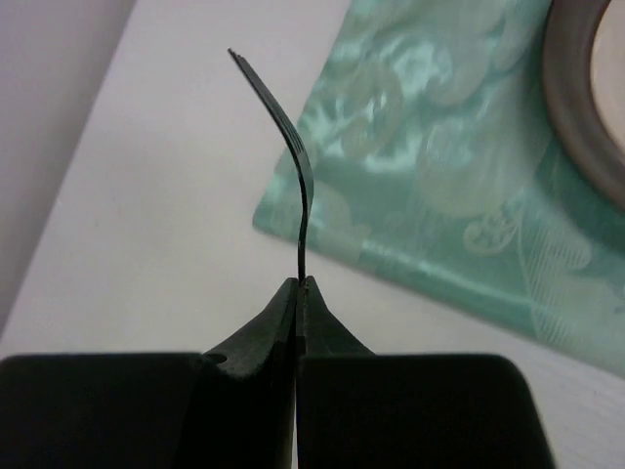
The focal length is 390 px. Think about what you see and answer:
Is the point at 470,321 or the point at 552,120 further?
the point at 470,321

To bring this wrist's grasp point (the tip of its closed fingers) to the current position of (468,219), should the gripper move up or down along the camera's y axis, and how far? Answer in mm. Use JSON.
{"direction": "up", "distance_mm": 30}

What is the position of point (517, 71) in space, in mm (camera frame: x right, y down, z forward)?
(125, -102, 236)

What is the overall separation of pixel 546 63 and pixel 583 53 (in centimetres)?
2.2

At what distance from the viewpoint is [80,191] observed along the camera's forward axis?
1.333ft

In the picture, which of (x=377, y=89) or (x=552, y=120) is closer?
(x=552, y=120)

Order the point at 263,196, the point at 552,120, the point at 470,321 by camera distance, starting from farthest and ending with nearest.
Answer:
the point at 263,196 > the point at 470,321 > the point at 552,120

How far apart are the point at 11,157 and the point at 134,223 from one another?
140mm

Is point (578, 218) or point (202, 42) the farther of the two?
point (202, 42)

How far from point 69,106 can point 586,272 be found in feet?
1.54

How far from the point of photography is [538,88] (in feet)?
0.75

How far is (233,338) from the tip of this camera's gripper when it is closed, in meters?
0.06

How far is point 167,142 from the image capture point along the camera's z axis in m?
0.36

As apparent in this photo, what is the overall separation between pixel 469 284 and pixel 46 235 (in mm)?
434

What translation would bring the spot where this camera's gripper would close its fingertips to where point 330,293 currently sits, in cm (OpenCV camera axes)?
(1.6, 2.0, 12.2)

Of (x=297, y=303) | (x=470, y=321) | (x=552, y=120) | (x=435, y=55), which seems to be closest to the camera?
(x=297, y=303)

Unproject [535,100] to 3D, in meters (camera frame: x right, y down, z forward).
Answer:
(0.133, -0.083, 0.230)

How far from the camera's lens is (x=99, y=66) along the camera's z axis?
408mm

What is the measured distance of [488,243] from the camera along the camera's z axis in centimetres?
23.0

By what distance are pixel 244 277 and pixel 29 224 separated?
0.27m

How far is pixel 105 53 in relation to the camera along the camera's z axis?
40.8cm

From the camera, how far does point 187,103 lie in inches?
14.17

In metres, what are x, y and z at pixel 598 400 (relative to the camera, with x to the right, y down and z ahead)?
(0.149, 0.085, 0.200)

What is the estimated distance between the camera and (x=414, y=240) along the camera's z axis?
0.811 feet

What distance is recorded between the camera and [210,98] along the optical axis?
0.35 metres

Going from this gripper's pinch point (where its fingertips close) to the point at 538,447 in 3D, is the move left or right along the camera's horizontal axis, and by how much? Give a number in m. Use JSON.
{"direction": "right", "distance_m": 0.022}

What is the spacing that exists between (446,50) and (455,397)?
10.85 inches
